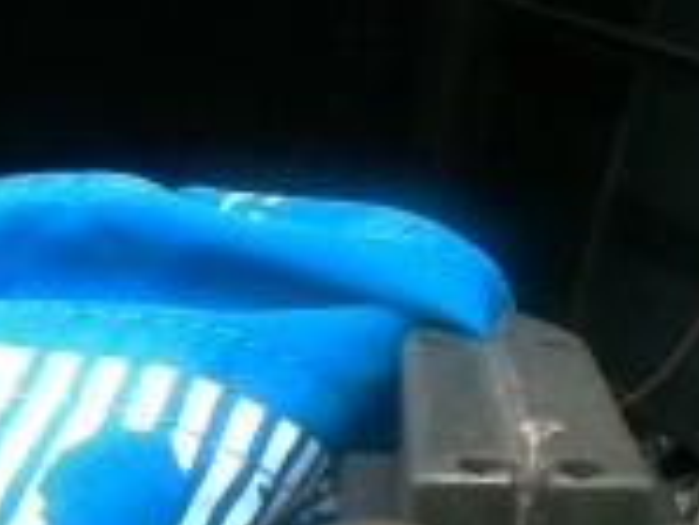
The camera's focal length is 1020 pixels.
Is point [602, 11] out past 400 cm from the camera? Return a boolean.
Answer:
false
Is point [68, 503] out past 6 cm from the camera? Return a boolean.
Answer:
true
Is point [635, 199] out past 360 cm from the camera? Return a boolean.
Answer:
false
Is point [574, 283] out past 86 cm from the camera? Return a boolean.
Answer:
true
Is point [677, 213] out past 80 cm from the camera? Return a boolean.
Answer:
true
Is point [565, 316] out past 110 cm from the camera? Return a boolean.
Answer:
true
